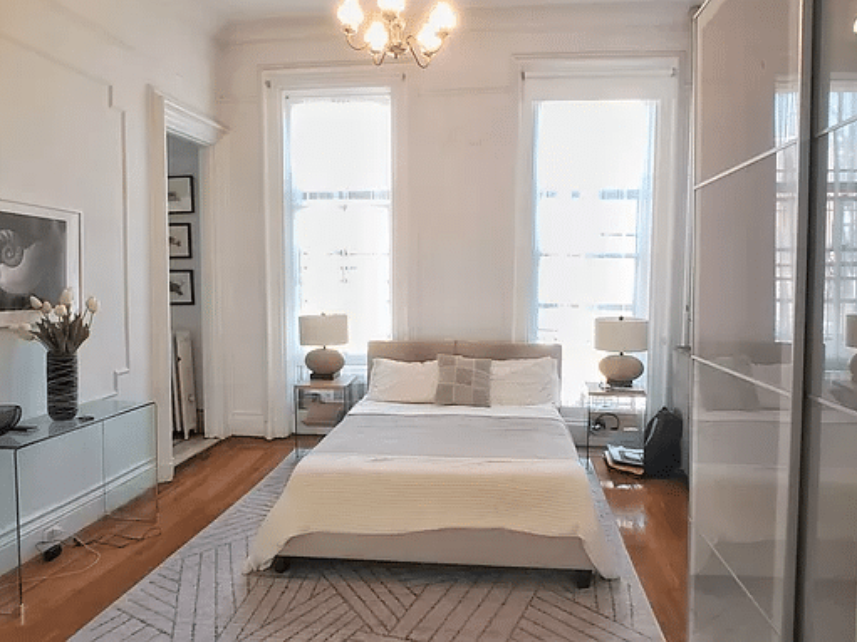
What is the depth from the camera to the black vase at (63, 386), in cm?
329.1
